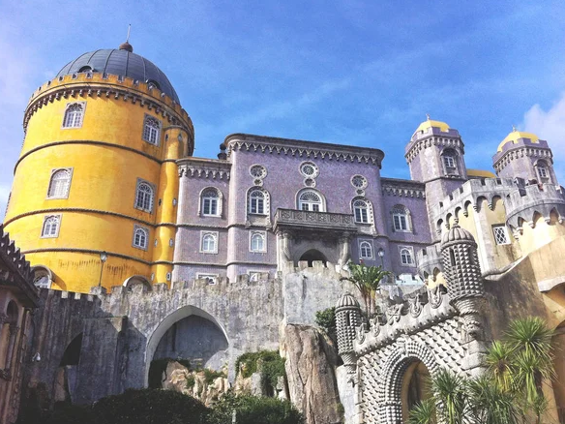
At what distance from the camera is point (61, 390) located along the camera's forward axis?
27195mm

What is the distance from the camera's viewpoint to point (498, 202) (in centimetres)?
3427

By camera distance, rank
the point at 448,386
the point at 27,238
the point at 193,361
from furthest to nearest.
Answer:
the point at 27,238
the point at 193,361
the point at 448,386

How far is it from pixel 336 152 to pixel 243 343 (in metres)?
19.1

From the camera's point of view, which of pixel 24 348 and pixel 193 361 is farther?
pixel 193 361

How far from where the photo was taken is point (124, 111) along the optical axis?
40616 mm

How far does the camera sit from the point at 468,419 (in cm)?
1645

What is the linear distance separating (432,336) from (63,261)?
2408cm

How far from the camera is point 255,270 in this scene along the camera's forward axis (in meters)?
37.2

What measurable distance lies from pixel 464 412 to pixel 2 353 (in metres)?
17.6

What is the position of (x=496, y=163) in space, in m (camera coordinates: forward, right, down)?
(52.66, 20.39, -4.65)

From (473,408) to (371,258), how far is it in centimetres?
2375

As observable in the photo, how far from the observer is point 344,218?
38922 mm

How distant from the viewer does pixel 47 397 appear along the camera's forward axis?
1045 inches

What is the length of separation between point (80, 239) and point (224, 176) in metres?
11.2

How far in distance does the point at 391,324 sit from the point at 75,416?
46.1ft

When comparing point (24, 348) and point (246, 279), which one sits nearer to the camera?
point (24, 348)

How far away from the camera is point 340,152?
43212 mm

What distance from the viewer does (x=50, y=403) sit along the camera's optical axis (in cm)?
2635

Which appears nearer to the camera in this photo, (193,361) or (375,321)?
(375,321)

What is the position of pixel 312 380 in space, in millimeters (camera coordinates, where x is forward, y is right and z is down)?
(25279, 1392, 7709)

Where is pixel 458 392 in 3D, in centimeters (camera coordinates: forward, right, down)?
(1630, 518, 532)

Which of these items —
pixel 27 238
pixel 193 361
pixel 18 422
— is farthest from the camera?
pixel 27 238
